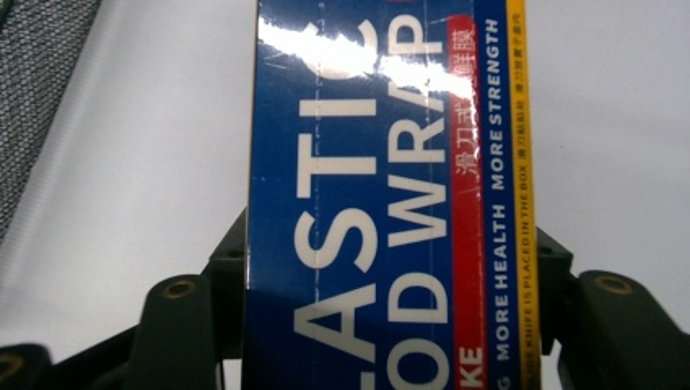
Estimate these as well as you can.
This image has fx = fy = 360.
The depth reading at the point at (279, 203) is 7.3 centimetres.
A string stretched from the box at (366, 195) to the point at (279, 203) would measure 1.8 centimetres.
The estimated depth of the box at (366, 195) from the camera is 7.2 centimetres.
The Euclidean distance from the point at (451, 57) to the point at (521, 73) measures 1.5 centimetres.
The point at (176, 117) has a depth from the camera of 23.0 centimetres.
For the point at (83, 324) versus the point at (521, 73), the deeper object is the point at (83, 324).
